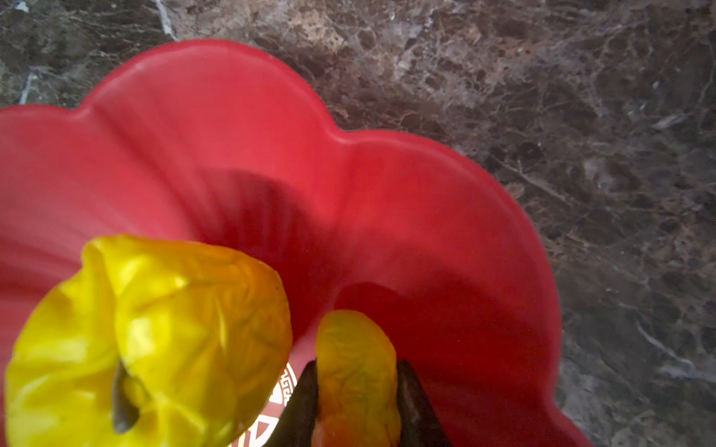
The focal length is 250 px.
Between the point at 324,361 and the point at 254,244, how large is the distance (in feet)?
0.195

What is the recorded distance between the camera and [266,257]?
116 millimetres

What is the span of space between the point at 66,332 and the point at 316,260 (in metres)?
0.072

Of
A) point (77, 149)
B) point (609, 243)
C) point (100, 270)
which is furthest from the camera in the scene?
point (609, 243)

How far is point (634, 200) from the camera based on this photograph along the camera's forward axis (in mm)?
110

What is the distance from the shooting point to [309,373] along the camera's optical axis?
84 mm

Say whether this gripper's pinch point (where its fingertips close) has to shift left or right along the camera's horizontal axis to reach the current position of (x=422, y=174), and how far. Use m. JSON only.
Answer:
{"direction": "right", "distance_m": 0.021}

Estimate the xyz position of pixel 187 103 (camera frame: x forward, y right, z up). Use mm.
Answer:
(85, -57, 39)

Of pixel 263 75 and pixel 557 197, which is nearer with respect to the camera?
pixel 263 75

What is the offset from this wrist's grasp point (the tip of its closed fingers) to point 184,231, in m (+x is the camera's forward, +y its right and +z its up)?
(0.018, -0.076, 0.048)

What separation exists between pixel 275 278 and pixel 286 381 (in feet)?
0.158

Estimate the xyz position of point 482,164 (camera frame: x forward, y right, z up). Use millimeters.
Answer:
(117, 59, 27)

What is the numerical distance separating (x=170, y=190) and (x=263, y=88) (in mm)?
60

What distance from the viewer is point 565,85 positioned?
116mm

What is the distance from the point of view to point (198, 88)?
0.082m

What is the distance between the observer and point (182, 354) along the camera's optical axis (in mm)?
61

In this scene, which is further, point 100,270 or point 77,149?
point 77,149

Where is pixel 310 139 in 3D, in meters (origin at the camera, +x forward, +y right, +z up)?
(0.081, -0.015, 0.026)

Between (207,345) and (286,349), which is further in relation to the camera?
(286,349)

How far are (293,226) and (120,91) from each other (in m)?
0.069

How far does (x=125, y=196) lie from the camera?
10.1cm

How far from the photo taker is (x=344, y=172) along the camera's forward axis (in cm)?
8.2

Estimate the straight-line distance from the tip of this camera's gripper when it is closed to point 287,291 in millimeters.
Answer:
44

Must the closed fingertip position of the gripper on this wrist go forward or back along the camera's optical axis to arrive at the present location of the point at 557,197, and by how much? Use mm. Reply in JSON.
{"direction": "forward", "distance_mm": 19}

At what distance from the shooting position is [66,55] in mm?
140

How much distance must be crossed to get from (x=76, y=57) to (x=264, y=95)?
14.7 centimetres

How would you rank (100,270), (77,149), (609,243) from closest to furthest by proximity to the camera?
(100,270)
(77,149)
(609,243)
